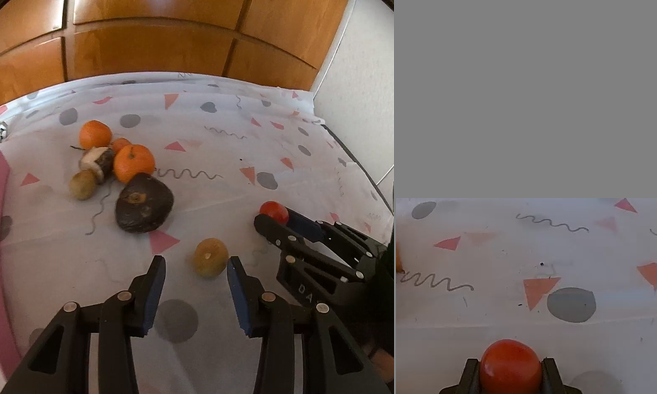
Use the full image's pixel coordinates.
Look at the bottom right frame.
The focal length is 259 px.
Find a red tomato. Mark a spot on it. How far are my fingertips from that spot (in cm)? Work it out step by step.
Where the fingertips would meet: pixel (511, 368), depth: about 12.9 cm
Red tomato: pixel (510, 376), depth: about 10.4 cm
Forward = object depth - fingertip depth = 10.4 - 12.9 = -2.5 cm
Right of the fingertips: about -0.1 cm
Down from the fingertips: about -0.4 cm
Distance = sqrt(forward^2 + right^2 + down^2) = sqrt((-2.5)^2 + (-0.1)^2 + (-0.4)^2) = 2.5 cm
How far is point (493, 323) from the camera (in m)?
0.15
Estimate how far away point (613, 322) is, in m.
0.14
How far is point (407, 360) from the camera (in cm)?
13.4
